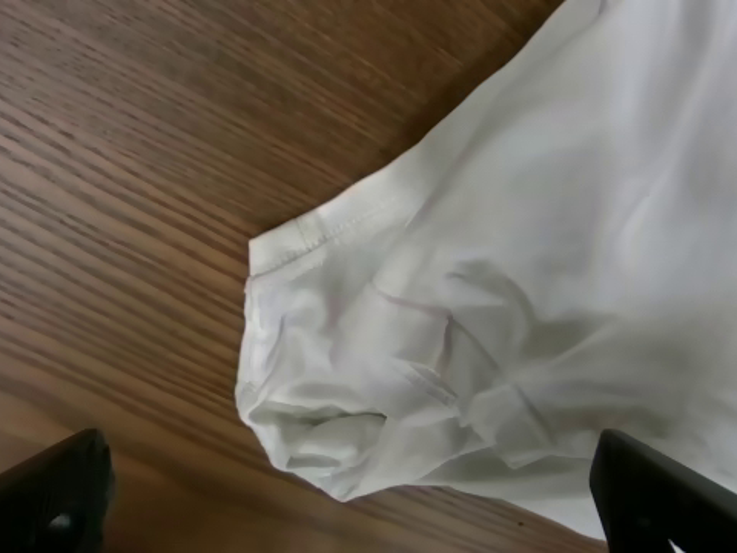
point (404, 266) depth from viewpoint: 189 millimeters
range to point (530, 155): 171 millimeters
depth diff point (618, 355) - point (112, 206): 43 millimeters
